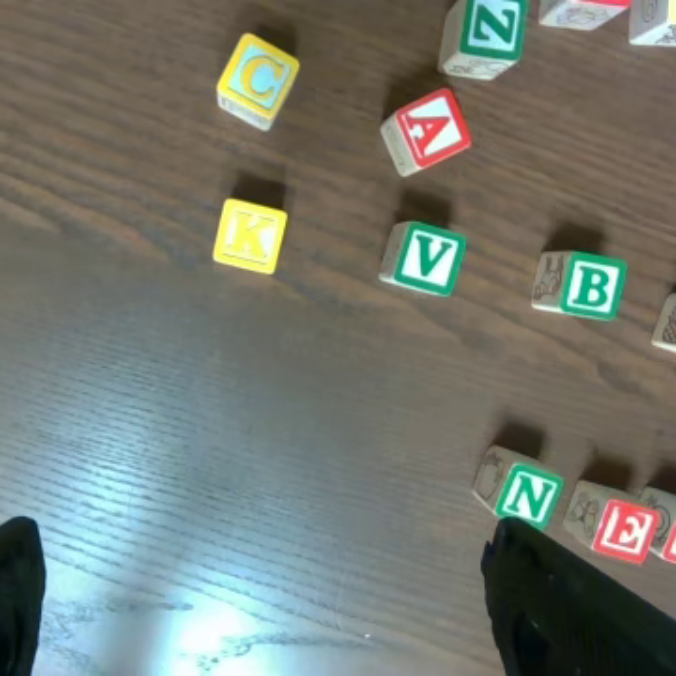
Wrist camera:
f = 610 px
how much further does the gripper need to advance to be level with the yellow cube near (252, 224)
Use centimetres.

about 21.1 centimetres

